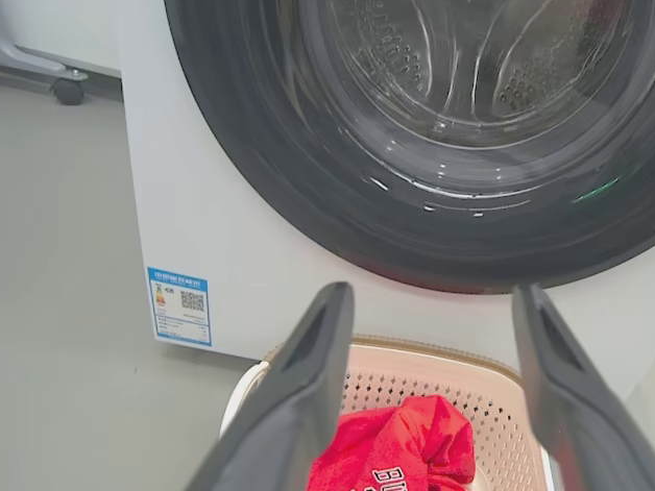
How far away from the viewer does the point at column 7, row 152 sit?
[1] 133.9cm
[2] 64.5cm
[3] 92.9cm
3
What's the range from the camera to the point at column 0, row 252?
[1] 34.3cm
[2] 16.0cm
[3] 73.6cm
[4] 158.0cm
3
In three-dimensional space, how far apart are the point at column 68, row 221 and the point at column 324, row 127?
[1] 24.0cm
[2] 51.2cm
2
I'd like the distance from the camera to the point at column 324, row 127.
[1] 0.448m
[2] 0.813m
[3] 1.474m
1
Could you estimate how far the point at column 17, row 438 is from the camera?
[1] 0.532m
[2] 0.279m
1
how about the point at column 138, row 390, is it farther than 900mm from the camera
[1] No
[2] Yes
1
